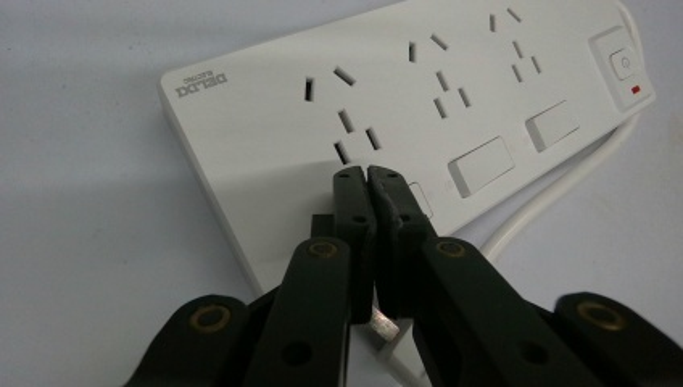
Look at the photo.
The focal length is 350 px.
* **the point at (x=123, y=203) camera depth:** 0.115 m
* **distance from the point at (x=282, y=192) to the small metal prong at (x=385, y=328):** 0.065 m
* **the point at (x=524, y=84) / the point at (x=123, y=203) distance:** 0.160 m
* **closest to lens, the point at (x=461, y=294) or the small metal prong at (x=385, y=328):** the point at (x=461, y=294)
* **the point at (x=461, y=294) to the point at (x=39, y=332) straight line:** 0.121 m
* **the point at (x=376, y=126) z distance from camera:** 0.121 m
